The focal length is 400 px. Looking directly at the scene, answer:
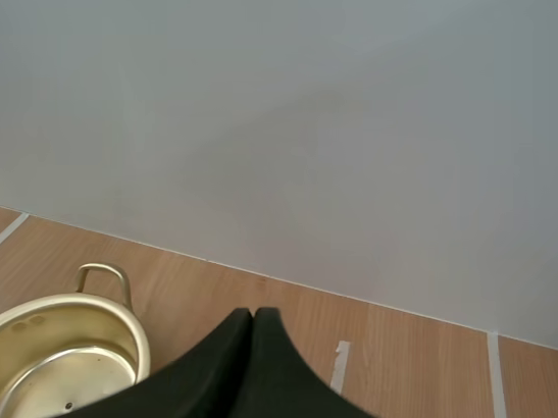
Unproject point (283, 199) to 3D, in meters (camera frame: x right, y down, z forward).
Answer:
(0.004, -0.009, 0.389)

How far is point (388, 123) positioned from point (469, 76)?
6.4cm

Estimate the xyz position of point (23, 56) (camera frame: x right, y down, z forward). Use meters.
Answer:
(-0.224, -0.134, 0.361)

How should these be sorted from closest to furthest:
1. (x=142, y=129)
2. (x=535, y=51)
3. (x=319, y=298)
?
1. (x=535, y=51)
2. (x=142, y=129)
3. (x=319, y=298)

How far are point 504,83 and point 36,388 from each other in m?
0.469

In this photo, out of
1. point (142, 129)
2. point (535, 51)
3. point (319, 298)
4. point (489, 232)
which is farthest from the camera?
point (319, 298)

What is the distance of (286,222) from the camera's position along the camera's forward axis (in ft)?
1.347

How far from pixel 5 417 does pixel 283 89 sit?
14.73 inches

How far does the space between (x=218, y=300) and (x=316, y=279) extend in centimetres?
11.7

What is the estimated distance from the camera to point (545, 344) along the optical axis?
0.425 m

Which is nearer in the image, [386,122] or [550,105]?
[550,105]

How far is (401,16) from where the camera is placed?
242 mm

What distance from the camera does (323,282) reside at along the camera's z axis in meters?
0.466

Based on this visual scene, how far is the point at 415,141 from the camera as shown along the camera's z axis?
0.299m

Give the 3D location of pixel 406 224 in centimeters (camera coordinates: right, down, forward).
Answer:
(11.9, 1.5, 36.3)

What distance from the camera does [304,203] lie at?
0.384 meters

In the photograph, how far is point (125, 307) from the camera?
1.232 feet

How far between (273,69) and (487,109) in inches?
6.04

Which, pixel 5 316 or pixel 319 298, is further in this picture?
pixel 319 298

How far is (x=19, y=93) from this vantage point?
1.297 ft

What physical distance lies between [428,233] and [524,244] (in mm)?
82

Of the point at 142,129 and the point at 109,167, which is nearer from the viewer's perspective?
the point at 142,129

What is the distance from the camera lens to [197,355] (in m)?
0.083
